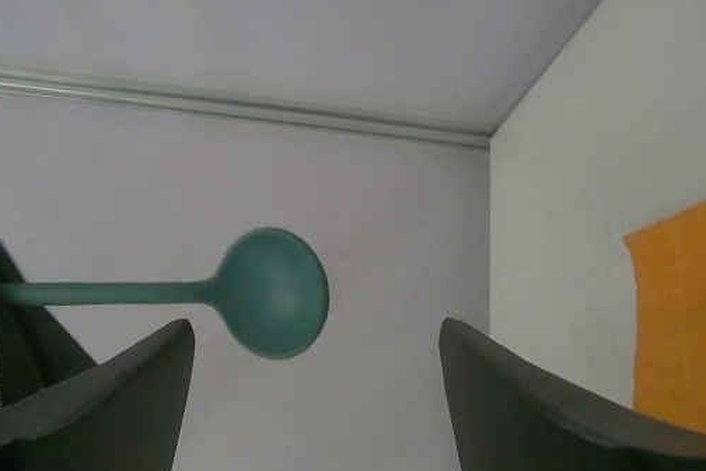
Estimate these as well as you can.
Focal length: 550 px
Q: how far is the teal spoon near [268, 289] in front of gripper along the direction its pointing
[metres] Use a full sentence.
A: The forward distance from the fingertips along the approach axis to the teal spoon near [268, 289] is 0.018 m.
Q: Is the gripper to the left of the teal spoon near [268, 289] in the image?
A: No
